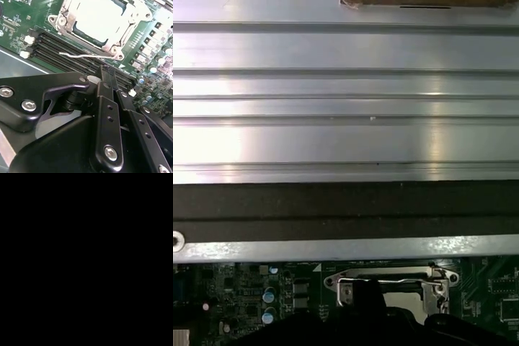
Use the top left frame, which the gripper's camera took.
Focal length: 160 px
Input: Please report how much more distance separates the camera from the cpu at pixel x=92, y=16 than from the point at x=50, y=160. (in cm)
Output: approx. 11.4 centimeters
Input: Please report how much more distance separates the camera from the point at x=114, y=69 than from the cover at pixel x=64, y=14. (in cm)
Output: approx. 2.9 centimeters
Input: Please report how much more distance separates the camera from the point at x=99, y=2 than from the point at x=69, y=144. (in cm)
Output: approx. 9.8 centimeters
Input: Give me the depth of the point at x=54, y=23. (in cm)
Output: approx. 18.8 centimeters
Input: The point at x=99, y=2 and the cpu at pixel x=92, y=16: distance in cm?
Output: approx. 1.6 centimeters
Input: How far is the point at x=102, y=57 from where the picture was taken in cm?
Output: approx. 20.2 centimeters
